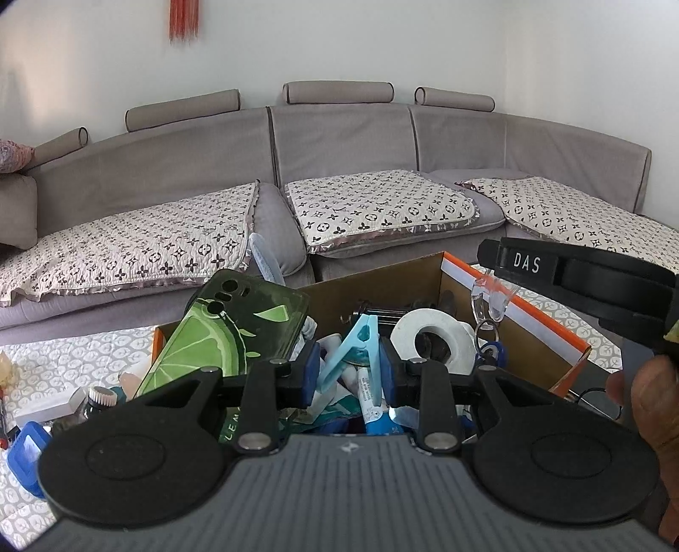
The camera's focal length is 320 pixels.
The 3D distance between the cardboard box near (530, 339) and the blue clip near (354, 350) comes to 0.124 m.
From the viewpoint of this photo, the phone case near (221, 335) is 0.132 m away.
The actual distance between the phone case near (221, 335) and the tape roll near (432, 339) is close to 0.110 m.
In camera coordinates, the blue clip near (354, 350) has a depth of 0.124 m.
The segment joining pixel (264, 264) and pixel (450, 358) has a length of 0.122 m.
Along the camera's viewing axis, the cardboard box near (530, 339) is 0.175 m out.
